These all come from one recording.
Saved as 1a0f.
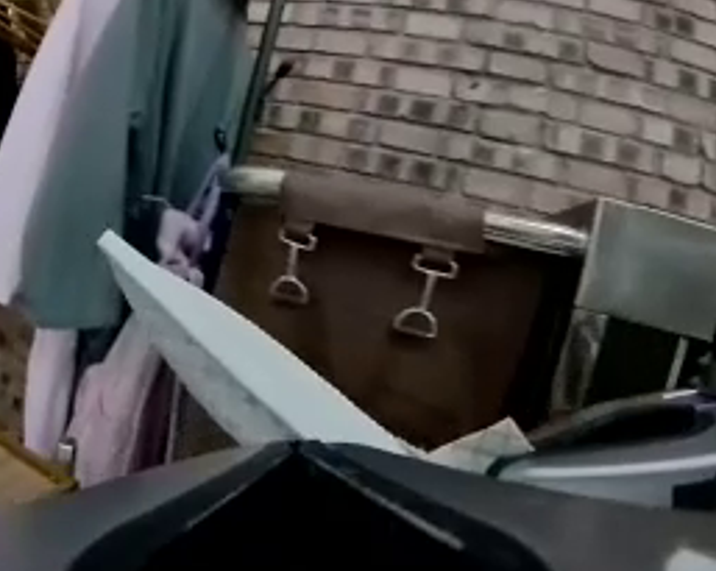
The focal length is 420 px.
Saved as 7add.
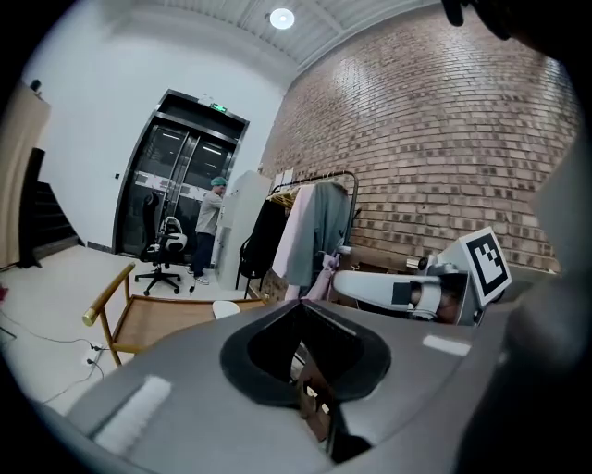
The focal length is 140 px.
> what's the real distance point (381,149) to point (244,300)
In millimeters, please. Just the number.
1358
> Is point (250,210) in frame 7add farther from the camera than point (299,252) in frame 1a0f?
yes
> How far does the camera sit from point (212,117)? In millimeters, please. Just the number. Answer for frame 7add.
2137
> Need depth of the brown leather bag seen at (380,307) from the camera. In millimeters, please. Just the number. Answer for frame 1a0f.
330
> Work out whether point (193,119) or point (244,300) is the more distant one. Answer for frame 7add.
point (193,119)
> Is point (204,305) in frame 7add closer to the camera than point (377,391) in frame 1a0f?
no
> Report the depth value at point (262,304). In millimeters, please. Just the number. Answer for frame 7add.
709
